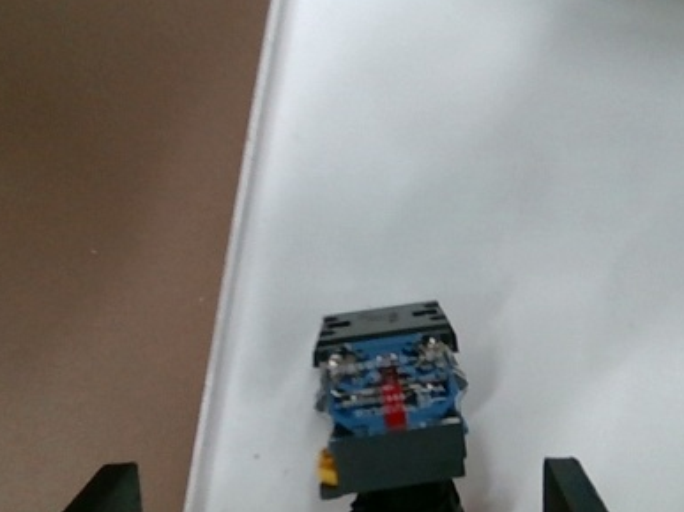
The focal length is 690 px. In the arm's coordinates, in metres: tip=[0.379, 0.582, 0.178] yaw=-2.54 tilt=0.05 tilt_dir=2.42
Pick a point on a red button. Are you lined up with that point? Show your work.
Red button: at (393, 442)
Spot straight below the gripper: (344, 442)
Error right in the image ~ 0.012 m
Error up in the image ~ 0.000 m
Image right, in the arm's axes = (cos(yaw), sin(yaw)) = (cos(-2.54), sin(-2.54)) = (-0.824, -0.566)
Image up, in the arm's axes = (-sin(yaw), cos(yaw)) = (0.566, -0.824)
Move = error right * image right + error up * image up = 0.012 * (-0.824, -0.566) + 0.000 * (0.566, -0.824) = (-0.010, -0.007) m
Target = tip + move = (0.379, 0.582) + (-0.010, -0.007) = (0.369, 0.575) m
Length of the move = sqrt((-0.010)**2 + (-0.007)**2) = 0.012 m
Lined up (within 0.02 m)? 0.012 < 0.02, so yes
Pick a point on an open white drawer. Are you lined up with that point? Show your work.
Open white drawer: at (578, 150)
Spot straight below the gripper: (344, 442)
Error right in the image ~ 0.075 m
Error up in the image ~ 0.072 m
Image right, in the arm's axes = (cos(yaw), sin(yaw)) = (cos(-2.54), sin(-2.54)) = (-0.824, -0.566)
Image up, in the arm's axes = (-sin(yaw), cos(yaw)) = (0.566, -0.824)
Move = error right * image right + error up * image up = 0.075 * (-0.824, -0.566) + 0.072 * (0.566, -0.824) = (-0.021, -0.102) m
Target = tip + move = (0.379, 0.582) + (-0.021, -0.102) = (0.358, 0.480) m
Length of the move = sqrt((-0.021)**2 + (-0.102)**2) = 0.104 m
Lined up (within 0.02 m)? 0.104 >= 0.02, so no
